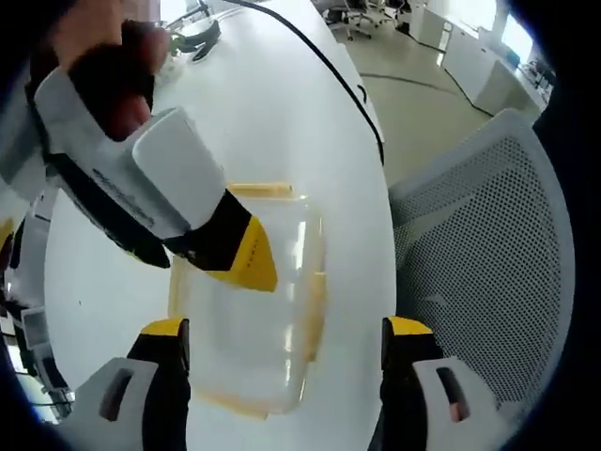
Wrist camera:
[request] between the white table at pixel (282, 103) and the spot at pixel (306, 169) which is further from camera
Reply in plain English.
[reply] The white table at pixel (282, 103) sits farther back.
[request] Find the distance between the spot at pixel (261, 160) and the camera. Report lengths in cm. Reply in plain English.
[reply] Close to 23.5 cm.
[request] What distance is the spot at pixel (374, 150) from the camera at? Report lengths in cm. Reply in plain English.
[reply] Depth: 22.2 cm.
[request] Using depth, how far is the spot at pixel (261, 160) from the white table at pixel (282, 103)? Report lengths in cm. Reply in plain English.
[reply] My estimate is 11.0 cm.
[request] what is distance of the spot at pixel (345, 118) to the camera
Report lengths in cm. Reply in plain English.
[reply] Close to 24.0 cm.
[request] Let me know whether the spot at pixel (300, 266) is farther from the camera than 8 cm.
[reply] Yes.
